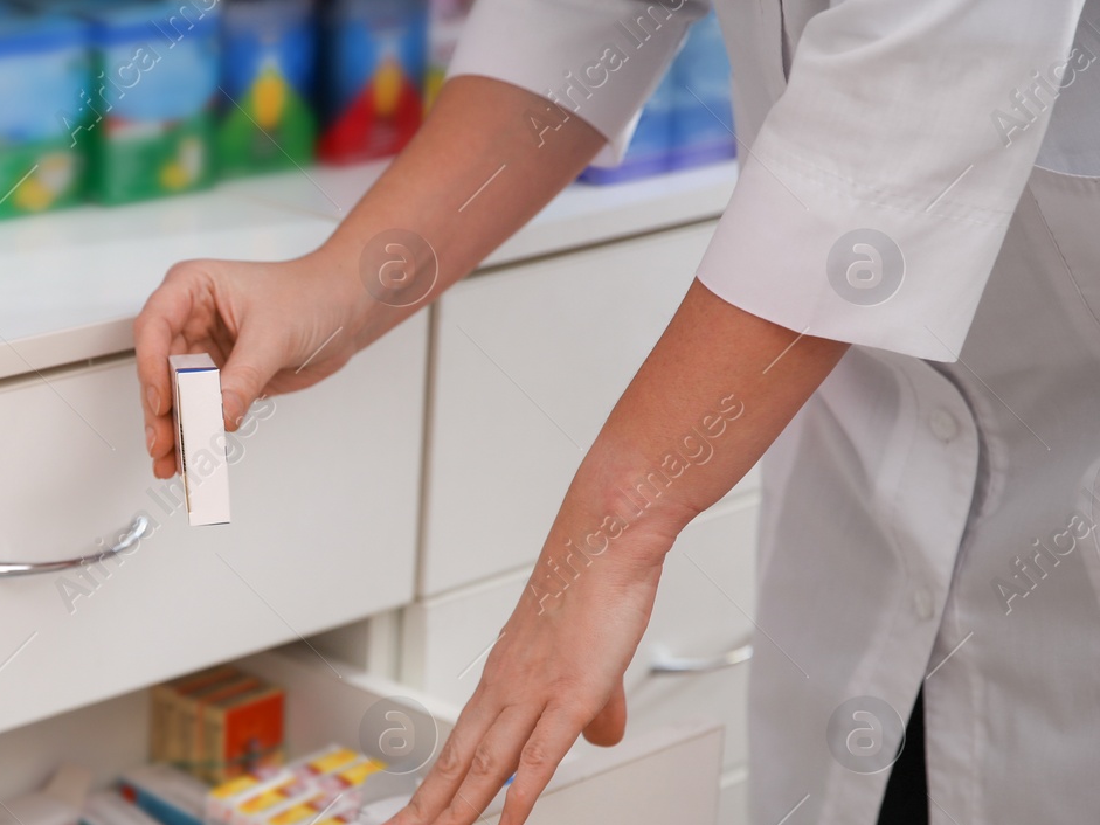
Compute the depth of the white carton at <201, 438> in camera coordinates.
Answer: 147.2 centimetres
